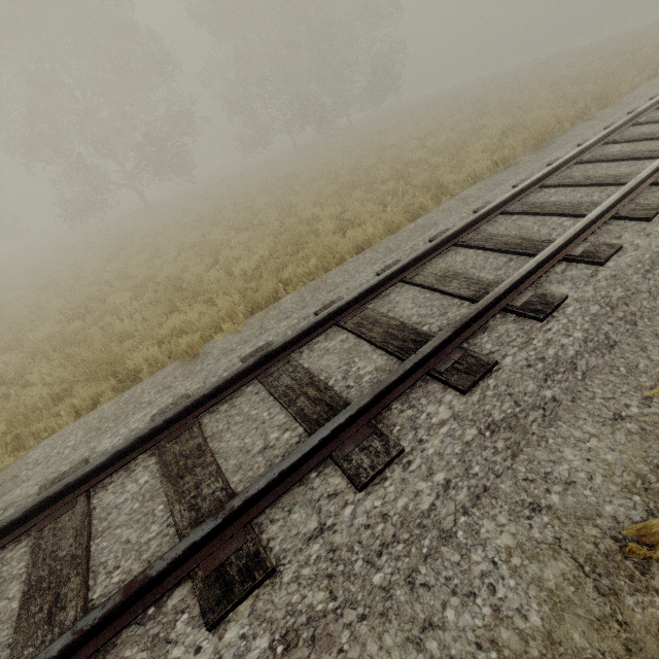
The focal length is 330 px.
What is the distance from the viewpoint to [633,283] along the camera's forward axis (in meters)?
3.43

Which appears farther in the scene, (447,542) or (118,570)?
(118,570)

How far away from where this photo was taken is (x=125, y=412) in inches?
178

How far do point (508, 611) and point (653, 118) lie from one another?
1014 centimetres

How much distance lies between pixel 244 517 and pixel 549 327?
3210 mm

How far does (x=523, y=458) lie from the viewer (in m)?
2.44

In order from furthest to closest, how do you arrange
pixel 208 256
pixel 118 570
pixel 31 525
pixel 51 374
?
pixel 208 256 > pixel 51 374 > pixel 31 525 > pixel 118 570

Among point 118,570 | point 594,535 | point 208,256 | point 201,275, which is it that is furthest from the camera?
point 208,256

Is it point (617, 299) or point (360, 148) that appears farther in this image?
point (360, 148)

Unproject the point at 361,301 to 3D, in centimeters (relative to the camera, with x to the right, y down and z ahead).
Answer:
(45, -39, 454)

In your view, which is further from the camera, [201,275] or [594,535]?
[201,275]

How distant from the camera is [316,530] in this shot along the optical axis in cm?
232

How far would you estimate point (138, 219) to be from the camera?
24.0 meters

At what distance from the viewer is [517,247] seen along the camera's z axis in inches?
177

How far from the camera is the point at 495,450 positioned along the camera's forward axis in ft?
8.18

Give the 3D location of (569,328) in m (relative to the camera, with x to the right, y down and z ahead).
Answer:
(2.30, 0.00, 3.15)

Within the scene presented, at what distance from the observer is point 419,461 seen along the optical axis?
8.23ft

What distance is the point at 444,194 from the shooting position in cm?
866

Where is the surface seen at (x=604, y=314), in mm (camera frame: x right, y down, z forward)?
(2676, -145, 3201)

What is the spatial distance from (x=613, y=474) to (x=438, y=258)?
3.52m

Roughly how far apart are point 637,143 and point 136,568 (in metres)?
10.1
